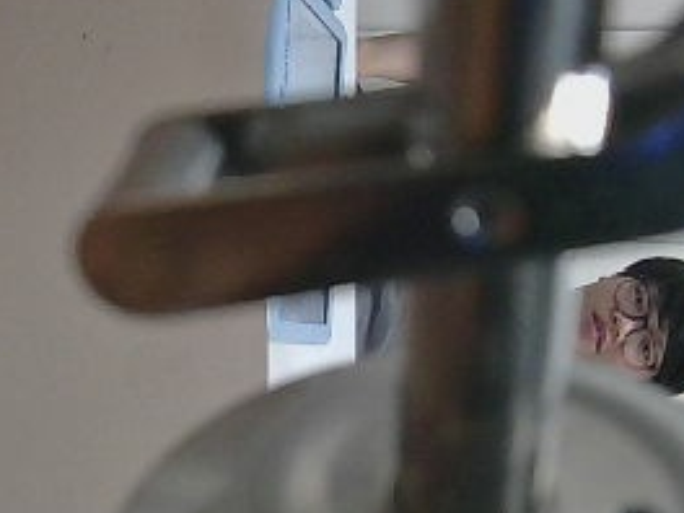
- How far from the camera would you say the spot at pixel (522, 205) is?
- 10.5 centimetres
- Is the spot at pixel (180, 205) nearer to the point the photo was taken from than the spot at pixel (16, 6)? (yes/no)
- yes
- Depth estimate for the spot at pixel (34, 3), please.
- 39.7 centimetres
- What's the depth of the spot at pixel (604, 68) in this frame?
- 11.0 centimetres
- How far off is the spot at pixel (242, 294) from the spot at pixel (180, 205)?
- 1.0 centimetres
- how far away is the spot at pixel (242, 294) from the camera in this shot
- 11.2 centimetres
